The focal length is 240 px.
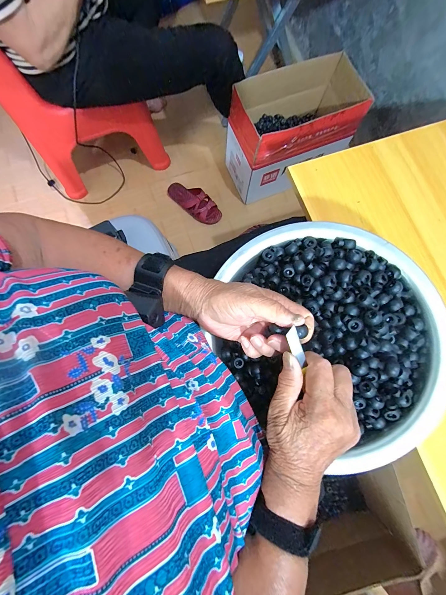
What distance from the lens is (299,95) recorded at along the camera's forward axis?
0.85 m

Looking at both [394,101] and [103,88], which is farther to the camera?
[394,101]

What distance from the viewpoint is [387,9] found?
733 millimetres

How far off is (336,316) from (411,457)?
90.8 cm

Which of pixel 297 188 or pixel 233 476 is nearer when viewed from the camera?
pixel 233 476

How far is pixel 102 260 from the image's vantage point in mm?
269

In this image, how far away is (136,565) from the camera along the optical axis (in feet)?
0.40

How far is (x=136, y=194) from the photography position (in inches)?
38.51

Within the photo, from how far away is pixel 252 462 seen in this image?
23.3 cm

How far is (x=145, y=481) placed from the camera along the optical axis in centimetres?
14.0

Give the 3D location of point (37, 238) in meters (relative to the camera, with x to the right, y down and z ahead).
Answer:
(-0.199, -0.063, 0.261)

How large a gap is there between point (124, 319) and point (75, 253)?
0.408 feet

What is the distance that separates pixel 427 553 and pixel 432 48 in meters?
1.44

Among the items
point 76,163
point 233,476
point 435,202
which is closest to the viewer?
point 233,476

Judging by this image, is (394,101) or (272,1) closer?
(272,1)

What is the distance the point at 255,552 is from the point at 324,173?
1.697ft

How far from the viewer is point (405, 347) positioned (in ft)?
0.96

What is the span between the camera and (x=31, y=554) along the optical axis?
0.353ft

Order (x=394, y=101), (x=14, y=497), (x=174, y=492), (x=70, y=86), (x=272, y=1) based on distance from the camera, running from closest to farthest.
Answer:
(x=14, y=497)
(x=174, y=492)
(x=70, y=86)
(x=272, y=1)
(x=394, y=101)

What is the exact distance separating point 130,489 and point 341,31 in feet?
4.70

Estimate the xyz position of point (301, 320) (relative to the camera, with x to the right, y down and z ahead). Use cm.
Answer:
(7.8, 2.3, 24.5)

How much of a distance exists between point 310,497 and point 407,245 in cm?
40.1

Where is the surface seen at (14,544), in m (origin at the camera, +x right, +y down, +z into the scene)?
(-0.090, 0.107, 0.105)
